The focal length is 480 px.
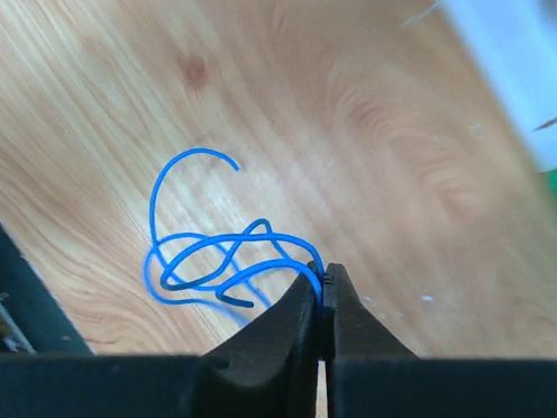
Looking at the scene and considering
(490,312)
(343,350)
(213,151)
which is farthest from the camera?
(213,151)

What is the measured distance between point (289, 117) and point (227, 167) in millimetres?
35

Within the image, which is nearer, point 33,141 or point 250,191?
point 250,191

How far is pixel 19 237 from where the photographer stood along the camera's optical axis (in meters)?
0.241

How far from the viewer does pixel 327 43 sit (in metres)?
0.210

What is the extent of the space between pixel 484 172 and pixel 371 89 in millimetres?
61

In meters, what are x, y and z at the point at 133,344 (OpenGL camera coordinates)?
(-0.065, -0.062, -0.231)

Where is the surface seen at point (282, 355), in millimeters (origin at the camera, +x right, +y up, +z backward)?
(1, -24, -78)

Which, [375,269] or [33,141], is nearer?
[375,269]

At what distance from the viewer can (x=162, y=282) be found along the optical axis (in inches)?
8.97

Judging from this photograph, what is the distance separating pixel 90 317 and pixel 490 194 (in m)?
0.189

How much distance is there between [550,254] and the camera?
192 mm

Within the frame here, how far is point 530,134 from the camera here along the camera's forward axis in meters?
0.163

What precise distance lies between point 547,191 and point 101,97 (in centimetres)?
20.2

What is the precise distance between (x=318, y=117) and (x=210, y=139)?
49mm

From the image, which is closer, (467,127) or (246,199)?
(467,127)

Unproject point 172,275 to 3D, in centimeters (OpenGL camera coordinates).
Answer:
(-4.7, -3.0, -22.7)

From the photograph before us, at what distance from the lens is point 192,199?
0.735 ft

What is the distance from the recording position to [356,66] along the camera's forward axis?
20.8 centimetres

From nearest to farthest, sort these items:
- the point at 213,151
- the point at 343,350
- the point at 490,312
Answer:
the point at 343,350, the point at 490,312, the point at 213,151

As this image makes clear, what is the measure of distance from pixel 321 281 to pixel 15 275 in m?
0.201

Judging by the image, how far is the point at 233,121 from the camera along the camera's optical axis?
0.219 metres

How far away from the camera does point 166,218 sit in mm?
227
